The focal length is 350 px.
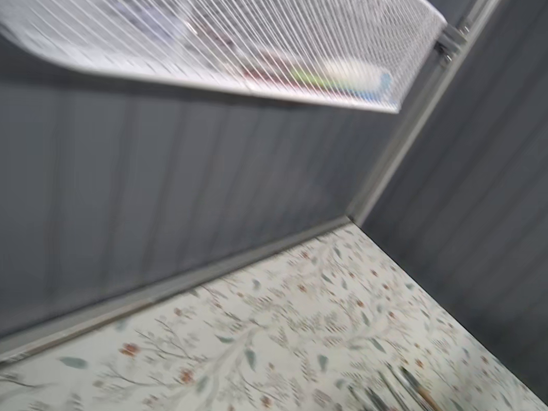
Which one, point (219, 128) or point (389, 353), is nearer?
point (219, 128)

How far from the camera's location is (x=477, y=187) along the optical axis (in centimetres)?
73.3

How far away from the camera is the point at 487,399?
589mm

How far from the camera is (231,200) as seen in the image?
0.564m

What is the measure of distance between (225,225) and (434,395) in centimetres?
45.6

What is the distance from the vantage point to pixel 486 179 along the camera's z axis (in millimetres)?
715

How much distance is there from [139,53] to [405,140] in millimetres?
743

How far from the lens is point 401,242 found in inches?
34.67

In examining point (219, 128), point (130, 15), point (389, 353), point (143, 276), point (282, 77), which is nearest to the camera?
point (130, 15)

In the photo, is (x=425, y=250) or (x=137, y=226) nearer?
(x=137, y=226)

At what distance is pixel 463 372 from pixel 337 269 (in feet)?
1.033

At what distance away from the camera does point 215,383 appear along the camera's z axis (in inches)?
17.68

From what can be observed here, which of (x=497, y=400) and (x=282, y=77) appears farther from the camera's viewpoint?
(x=497, y=400)

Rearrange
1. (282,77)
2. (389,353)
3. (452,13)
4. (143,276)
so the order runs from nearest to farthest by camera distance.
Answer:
(282,77)
(143,276)
(389,353)
(452,13)

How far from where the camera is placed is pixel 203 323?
51.3cm

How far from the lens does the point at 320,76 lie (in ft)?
1.037

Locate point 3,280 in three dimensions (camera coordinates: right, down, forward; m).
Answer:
(-0.271, 0.074, 0.393)

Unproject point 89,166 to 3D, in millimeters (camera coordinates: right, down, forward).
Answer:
(-177, -33, 375)

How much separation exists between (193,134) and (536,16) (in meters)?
0.674

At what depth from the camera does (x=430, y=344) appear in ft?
2.135

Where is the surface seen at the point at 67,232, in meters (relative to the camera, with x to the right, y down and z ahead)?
(-0.216, 0.030, 0.407)

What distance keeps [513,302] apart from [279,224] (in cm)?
55.5

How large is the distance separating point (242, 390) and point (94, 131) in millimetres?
332
